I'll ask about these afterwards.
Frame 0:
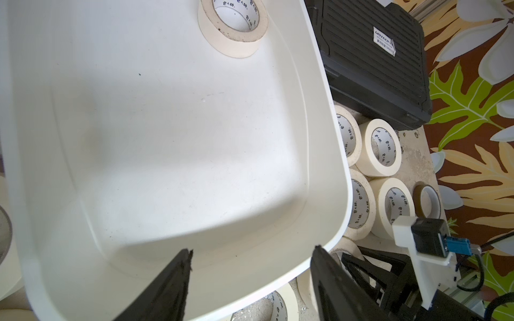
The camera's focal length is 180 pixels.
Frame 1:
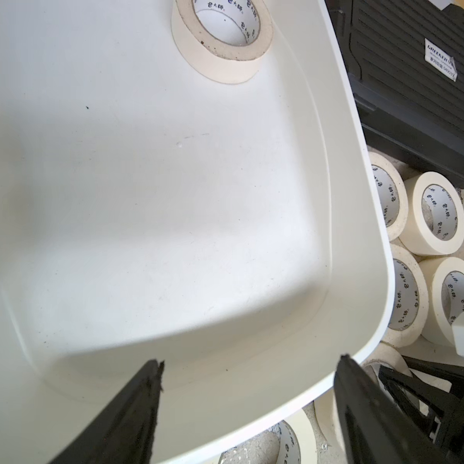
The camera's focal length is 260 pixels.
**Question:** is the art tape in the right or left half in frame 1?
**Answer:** right

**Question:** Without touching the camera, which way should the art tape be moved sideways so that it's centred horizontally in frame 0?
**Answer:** left

